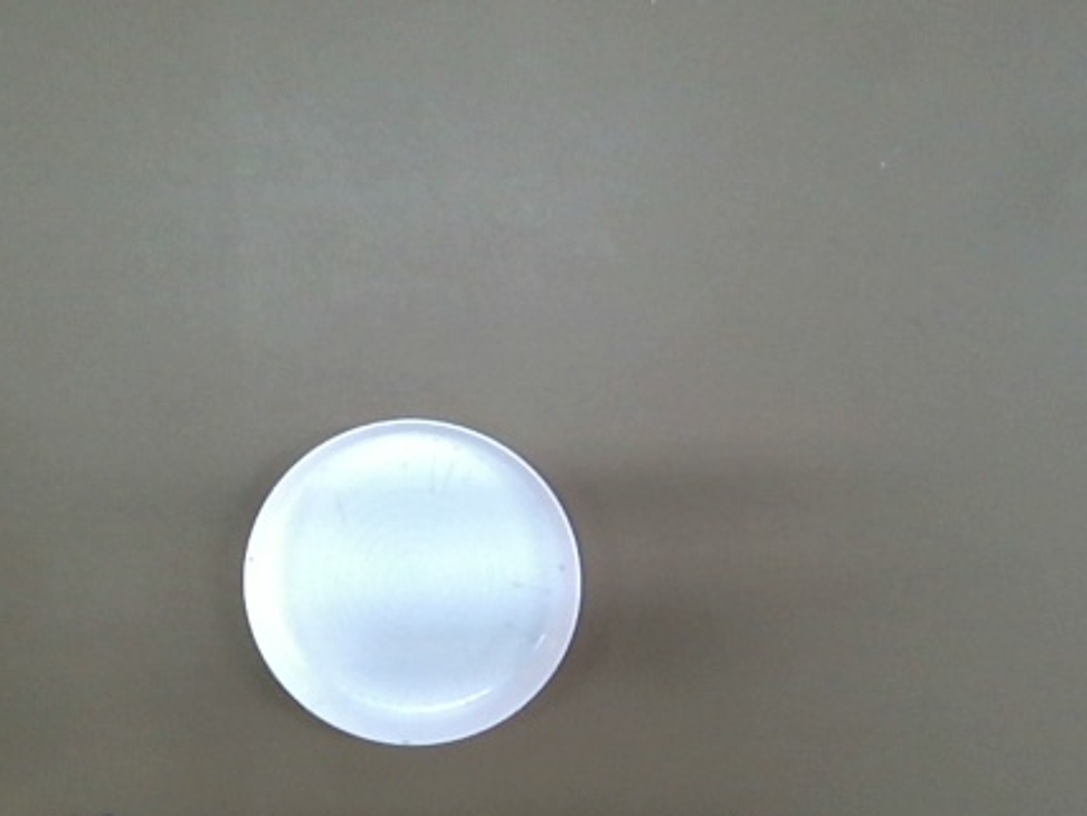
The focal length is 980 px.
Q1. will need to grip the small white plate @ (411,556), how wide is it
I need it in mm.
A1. 184 millimetres or so.

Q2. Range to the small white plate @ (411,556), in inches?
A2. The depth is 21.7 inches.

